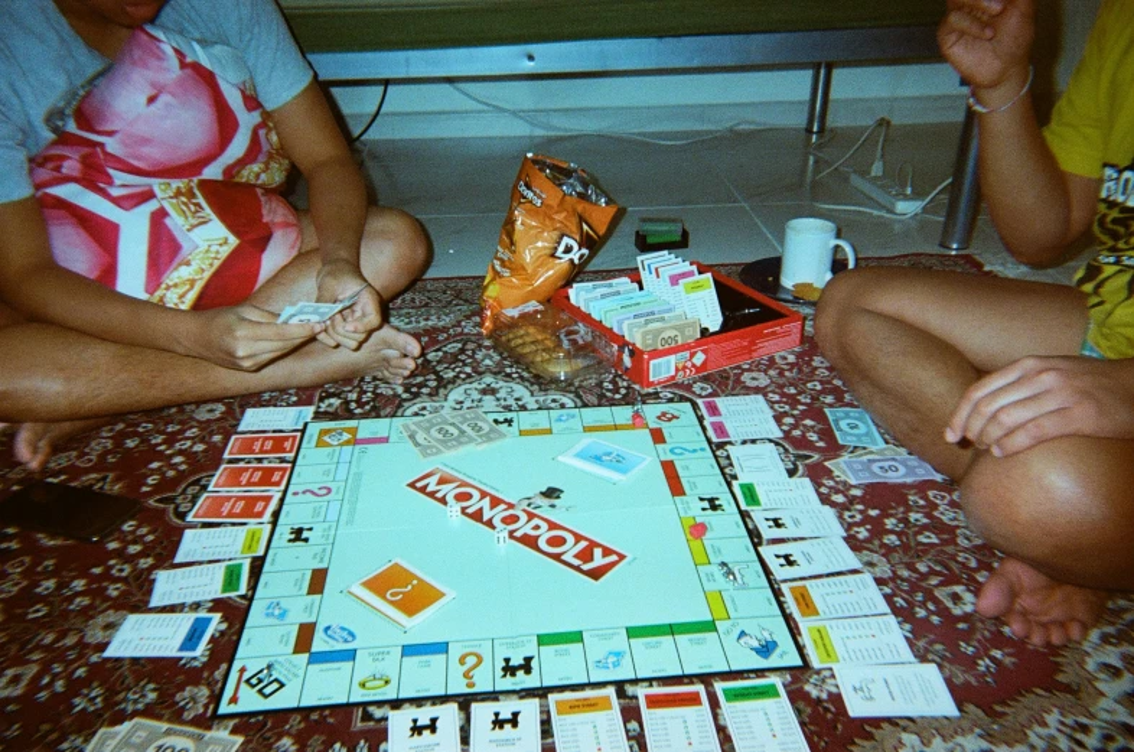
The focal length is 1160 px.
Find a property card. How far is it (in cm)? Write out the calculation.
Location: (895, 690)
Opposite edges: (838, 686), (951, 696)
Span in pixels = √((951 - 838)² + (696 - 686)²) = 113 px
Actual span ≈ 9.6 cm
Depth = focal length · actual span / span in pixels = 1160 · 9.6 / 113 = 98.5 cm
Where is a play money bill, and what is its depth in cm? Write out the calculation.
Location: (889, 471)
Opposite edges: (843, 469), (939, 475)
Span in pixels = √((939 - 843)² + (475 - 469)²) = 96 px
Actual span ≈ 10.3 cm
Depth = focal length · actual span / span in pixels = 1160 · 10.3 / 96 = 124.5 cm
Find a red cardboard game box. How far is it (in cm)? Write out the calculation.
Location: (710, 351)
Opposite edges: (598, 348), (802, 325)
Span in pixels = √((802 - 598)² + (348 - 325)²) = 205 px
Actual span ≈ 25.4 cm
Depth = focal length · actual span / span in pixels = 1160 · 25.4 / 205 = 143.7 cm
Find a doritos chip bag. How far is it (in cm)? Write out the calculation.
Location: (544, 234)
Opposite edges: (486, 334), (582, 169)
Span in pixels = √((582 - 486)² + (334 - 169)²) = 191 px
Actual span ≈ 24.8 cm
Depth = focal length · actual span / span in pixels = 1160 · 24.8 / 191 = 150.6 cm
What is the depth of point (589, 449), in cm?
124.9
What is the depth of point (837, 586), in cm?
108.3
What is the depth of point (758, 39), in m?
1.642
